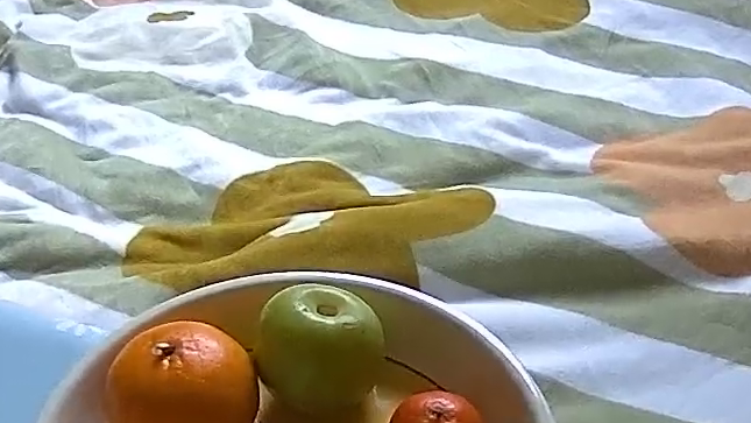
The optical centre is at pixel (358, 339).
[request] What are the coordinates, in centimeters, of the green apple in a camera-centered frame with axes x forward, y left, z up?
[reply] (33.0, 2.5, -3.3)
